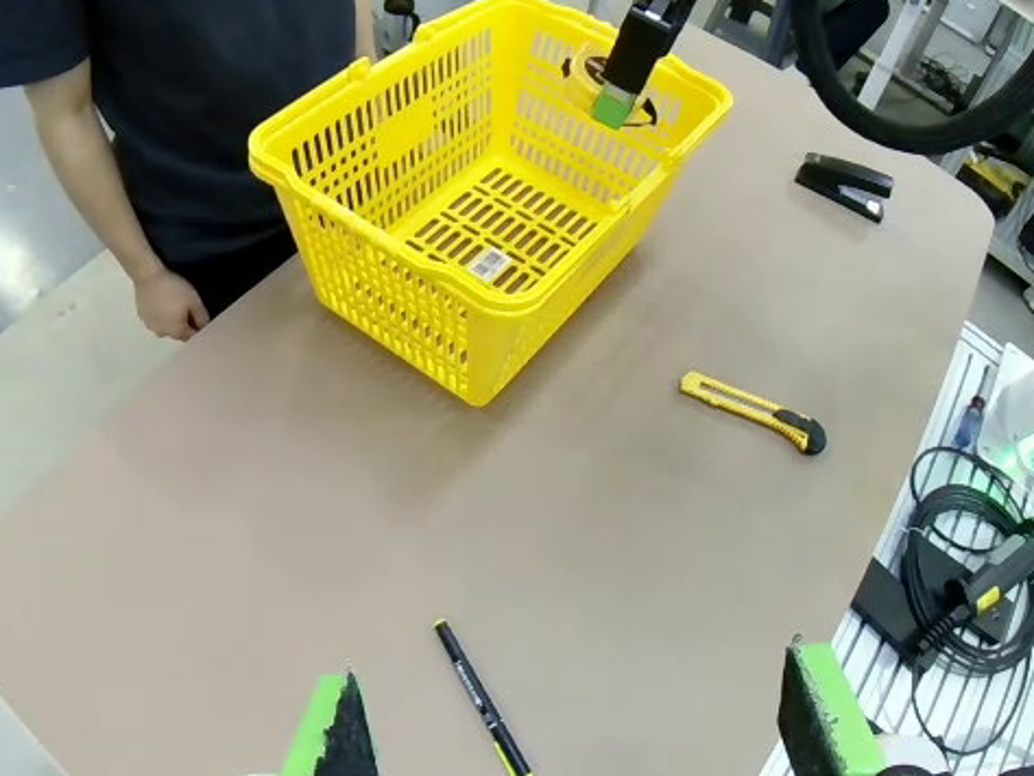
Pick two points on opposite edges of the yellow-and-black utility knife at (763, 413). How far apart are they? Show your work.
True size ~ 14.4 cm
Edges: (686, 375), (825, 444)
Apparent size = sqrt((825 - 686)**2 + (444 - 375)**2) = 155 px
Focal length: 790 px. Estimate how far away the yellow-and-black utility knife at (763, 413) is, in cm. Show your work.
Distance = focal length * true size / apparent size = 790 * 14.4 / 155 = 73.4 cm
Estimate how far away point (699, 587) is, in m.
0.614
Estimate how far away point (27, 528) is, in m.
0.553
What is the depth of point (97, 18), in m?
0.588
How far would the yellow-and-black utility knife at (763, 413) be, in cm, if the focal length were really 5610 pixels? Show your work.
Distance = focal length * true size / apparent size = 5610 * 14.4 / 155 = 521.2 cm
